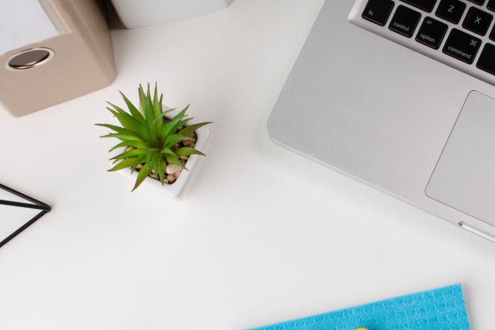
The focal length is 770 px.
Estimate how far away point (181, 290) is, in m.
0.511
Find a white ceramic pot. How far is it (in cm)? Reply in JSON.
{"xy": [183, 174], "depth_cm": 49.6}
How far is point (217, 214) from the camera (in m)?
0.516
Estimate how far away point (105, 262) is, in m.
0.514
